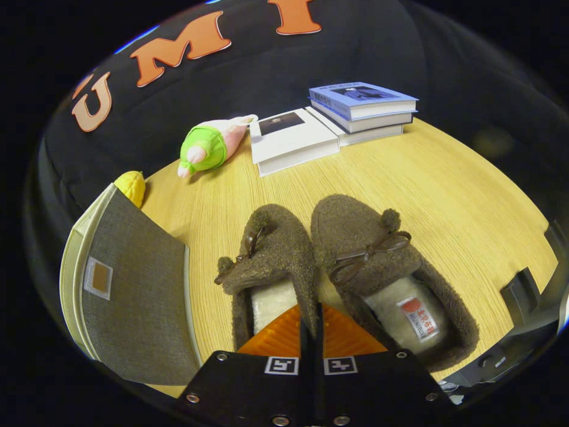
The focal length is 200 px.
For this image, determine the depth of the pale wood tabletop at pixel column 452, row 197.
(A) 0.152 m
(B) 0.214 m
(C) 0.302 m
B
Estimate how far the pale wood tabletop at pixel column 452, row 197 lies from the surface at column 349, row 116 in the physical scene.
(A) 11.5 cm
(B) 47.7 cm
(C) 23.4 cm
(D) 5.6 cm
C
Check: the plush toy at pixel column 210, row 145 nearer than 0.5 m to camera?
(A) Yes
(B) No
A
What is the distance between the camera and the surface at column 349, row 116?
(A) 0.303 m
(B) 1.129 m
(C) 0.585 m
A
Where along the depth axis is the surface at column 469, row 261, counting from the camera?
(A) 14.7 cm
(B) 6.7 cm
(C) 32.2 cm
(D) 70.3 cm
A
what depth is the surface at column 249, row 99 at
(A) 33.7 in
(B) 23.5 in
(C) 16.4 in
B
